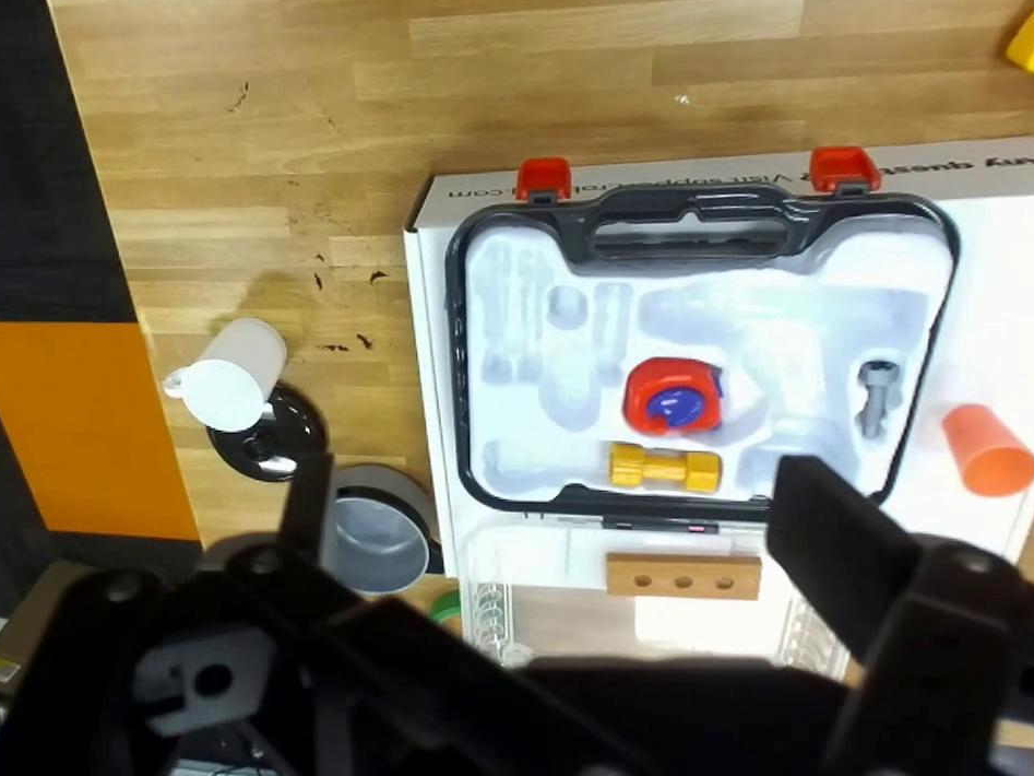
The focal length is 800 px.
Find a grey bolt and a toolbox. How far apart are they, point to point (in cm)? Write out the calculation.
Grey bolt: at (880, 373), depth ≈ 47.3 cm
Toolbox: at (691, 324), depth ≈ 49.4 cm
Gap across the image ≈ 10.8 cm
Depth gap = 49.4 - 47.3 = 2.1 cm
Distance = sqrt(gap across the image^2 + depth gap^2) = sqrt(10.8^2 + 2.1^2) = 11.0 cm
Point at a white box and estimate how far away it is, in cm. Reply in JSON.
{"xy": [1015, 187], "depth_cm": 46.9}
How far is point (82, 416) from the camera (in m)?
2.001
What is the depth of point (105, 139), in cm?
67.3
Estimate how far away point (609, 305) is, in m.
0.493
